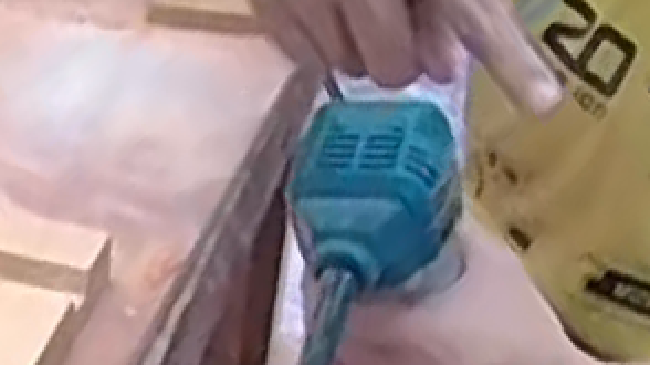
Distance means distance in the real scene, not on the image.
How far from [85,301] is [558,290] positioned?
30.0 cm

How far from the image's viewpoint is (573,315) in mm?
821

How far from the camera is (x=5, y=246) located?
0.902 meters

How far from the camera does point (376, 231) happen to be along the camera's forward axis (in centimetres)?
62.7

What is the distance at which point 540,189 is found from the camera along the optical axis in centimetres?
82.3

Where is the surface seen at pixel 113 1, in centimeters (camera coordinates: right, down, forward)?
(-19.8, -17.0, 136.9)

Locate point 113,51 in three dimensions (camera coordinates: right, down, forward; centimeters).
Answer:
(-17.5, -10.8, 121.0)

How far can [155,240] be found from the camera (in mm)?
1012

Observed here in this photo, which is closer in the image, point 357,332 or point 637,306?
point 357,332

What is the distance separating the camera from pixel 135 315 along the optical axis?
94.2 centimetres

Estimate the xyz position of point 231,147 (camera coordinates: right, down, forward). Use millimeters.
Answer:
(-72, -27, 1126)

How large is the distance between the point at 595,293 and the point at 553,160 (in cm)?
7.5

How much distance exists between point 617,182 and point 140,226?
371 mm

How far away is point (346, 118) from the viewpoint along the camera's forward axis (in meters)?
0.671

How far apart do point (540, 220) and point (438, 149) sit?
0.613 feet

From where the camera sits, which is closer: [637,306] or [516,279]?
[516,279]

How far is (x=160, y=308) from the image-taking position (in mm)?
961

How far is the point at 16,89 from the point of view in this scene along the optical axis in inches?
47.14

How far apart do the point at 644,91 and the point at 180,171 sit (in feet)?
1.493
